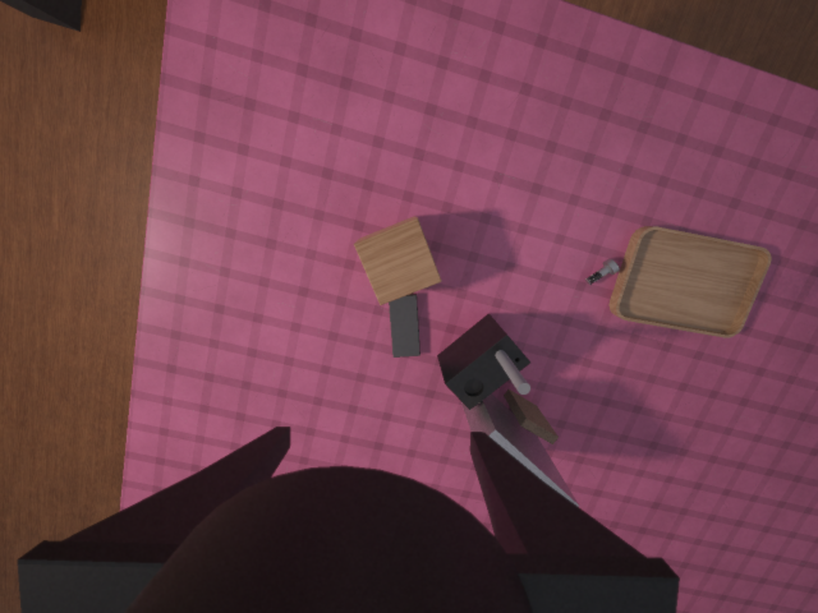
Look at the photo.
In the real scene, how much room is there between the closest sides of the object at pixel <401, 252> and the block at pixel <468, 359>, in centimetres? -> approximately 6.8 cm
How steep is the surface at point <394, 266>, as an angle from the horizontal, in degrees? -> approximately 0°
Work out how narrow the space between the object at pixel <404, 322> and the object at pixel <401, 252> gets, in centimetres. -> approximately 0.5 cm
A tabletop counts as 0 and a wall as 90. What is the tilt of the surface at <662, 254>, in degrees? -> approximately 0°
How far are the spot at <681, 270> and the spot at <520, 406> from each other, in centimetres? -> approximately 20.5 cm
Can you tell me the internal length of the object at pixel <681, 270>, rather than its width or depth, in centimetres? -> approximately 12.7 cm
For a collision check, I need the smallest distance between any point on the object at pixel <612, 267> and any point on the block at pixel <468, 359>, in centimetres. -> approximately 9.0 cm
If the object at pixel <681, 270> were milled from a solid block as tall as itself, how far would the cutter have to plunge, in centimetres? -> approximately 1.0 cm
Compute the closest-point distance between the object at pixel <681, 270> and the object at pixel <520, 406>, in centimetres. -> approximately 12.2 cm
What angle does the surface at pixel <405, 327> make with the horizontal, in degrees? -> approximately 0°
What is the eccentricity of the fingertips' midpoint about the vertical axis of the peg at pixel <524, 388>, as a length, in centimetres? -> approximately 9.9 cm
